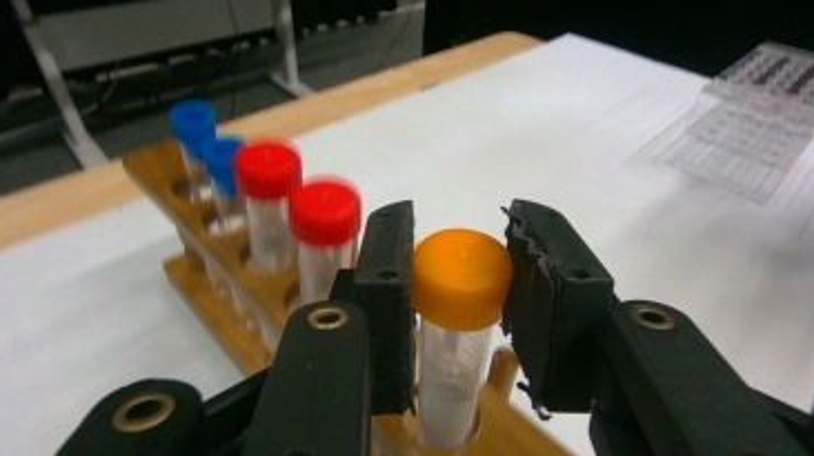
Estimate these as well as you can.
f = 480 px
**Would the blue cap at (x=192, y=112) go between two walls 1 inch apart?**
yes

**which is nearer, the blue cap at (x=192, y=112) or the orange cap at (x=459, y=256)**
The closer one is the orange cap.

